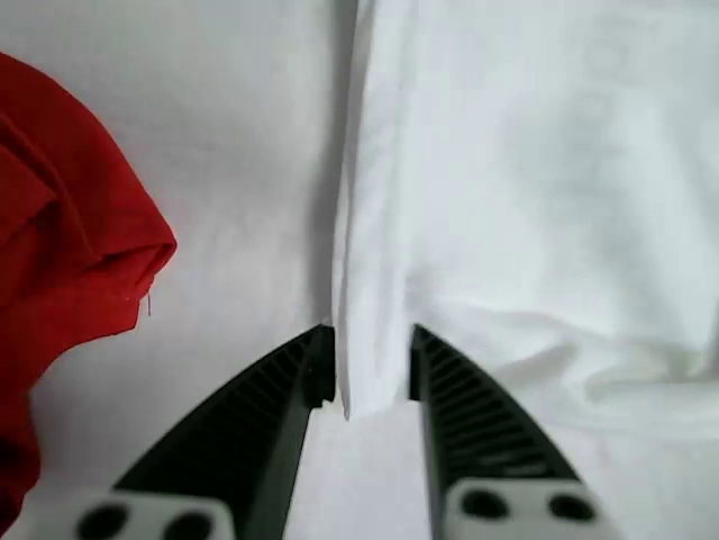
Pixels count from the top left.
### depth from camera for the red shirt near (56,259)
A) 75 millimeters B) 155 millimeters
B

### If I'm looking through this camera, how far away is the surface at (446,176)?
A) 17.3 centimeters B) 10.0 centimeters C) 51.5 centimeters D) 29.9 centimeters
A

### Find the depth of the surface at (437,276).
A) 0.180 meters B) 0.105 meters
A

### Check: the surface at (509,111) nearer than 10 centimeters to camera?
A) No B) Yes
A

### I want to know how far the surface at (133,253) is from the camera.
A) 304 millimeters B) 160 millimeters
B

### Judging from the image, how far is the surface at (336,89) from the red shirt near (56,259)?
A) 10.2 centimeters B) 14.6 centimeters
A

